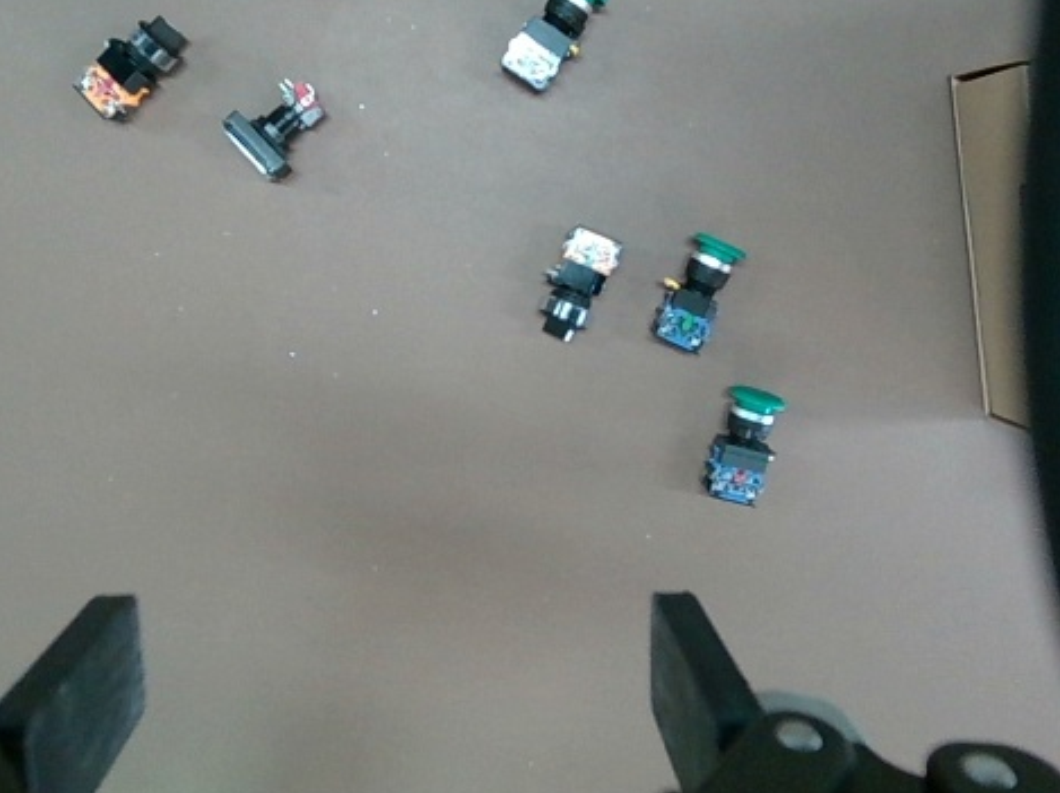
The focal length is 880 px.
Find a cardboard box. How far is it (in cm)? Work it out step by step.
Pixel: (986, 98)
Opposite edges: (989, 68), (989, 414)
Apparent size = 414 - 68 = 346 px
Physical size: about 24.2 cm
Distance from the camera = focal length * physical size / apparent size = 880 * 24.2 / 346 = 61.5 cm
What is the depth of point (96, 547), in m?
0.655
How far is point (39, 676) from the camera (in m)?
0.123
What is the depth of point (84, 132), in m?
0.626
